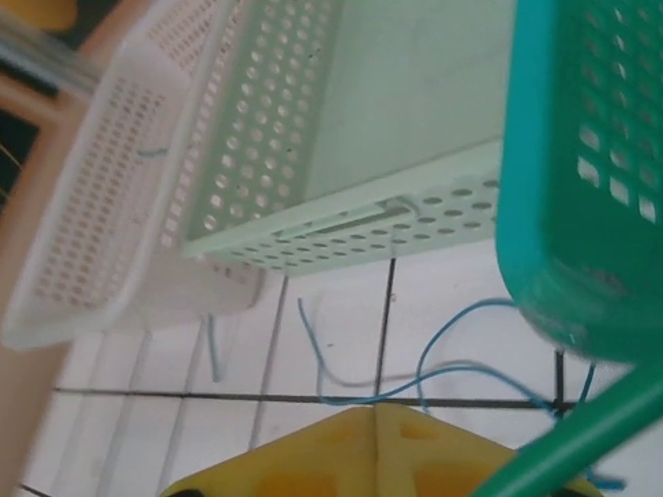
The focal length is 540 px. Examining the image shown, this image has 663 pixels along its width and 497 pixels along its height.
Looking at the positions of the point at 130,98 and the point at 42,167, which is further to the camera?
the point at 42,167

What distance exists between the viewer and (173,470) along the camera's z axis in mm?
396

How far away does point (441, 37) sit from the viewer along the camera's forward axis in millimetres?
349

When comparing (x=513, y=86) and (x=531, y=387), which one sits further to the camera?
(x=531, y=387)

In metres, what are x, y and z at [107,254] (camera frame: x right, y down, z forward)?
(-0.221, 0.006, 0.547)

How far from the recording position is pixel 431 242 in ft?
0.894

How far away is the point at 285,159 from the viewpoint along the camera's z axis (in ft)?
1.278

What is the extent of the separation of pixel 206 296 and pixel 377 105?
0.574ft

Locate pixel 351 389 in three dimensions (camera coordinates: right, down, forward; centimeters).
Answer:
(1.1, 7.7, 29.6)

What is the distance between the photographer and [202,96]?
1.163 ft

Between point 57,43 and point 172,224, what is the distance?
57.4 centimetres

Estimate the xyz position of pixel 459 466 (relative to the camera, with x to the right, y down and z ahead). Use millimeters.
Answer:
(17, 29, 70)

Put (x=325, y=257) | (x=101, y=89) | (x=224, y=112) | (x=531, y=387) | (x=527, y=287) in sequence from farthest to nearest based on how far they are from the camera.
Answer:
(x=101, y=89) > (x=224, y=112) > (x=325, y=257) > (x=531, y=387) > (x=527, y=287)

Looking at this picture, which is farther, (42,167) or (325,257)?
(42,167)

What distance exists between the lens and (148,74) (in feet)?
1.966

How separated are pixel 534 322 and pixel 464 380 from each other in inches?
5.37

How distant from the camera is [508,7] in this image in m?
0.312

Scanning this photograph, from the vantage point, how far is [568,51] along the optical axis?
14.4cm

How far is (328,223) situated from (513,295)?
0.129 m

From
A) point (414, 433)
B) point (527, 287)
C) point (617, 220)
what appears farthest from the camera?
point (617, 220)

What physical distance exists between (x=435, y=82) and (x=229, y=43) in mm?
152

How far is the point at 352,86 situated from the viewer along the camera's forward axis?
1.331 ft

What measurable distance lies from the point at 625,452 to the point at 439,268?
123 millimetres
